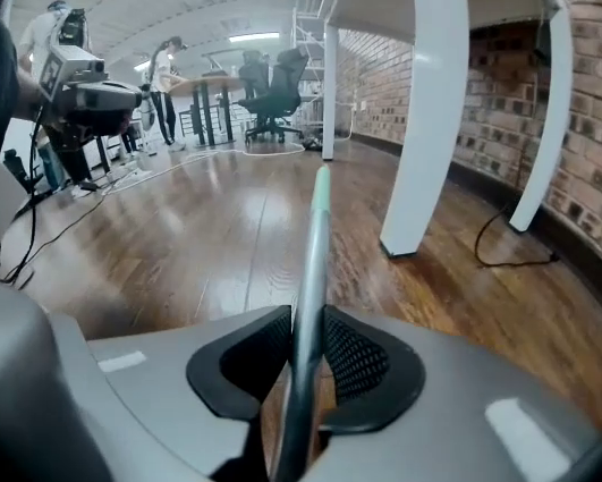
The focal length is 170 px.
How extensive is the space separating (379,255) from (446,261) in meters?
0.13

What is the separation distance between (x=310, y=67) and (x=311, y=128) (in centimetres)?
95.5

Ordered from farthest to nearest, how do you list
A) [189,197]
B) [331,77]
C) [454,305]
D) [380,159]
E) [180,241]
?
[380,159] → [331,77] → [189,197] → [180,241] → [454,305]

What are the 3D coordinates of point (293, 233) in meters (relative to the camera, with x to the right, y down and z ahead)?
(-0.016, -0.016, 0.342)

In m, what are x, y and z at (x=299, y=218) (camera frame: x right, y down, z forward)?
(-0.003, -0.051, 0.385)

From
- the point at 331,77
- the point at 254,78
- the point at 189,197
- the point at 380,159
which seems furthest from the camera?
the point at 254,78

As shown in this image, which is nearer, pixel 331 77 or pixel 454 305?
pixel 454 305

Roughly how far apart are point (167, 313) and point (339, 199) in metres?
0.45

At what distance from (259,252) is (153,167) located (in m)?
1.42

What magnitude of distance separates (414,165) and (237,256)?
0.31 meters

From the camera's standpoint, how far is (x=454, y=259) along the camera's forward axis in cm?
25.8

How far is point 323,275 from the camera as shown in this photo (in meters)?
0.12

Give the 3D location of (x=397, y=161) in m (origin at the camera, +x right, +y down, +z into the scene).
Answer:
(0.585, -0.471, 0.880)

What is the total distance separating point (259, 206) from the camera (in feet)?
1.43

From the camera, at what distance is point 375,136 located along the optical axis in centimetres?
122.0

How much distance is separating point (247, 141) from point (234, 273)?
172.4cm

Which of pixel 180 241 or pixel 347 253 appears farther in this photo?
pixel 180 241

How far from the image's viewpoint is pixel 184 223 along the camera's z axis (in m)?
0.38

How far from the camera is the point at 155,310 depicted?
0.654 ft

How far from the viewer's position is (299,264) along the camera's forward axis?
0.27m

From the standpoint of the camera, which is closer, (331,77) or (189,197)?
(189,197)

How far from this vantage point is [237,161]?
88.7 centimetres

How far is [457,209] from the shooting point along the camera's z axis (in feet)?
1.34
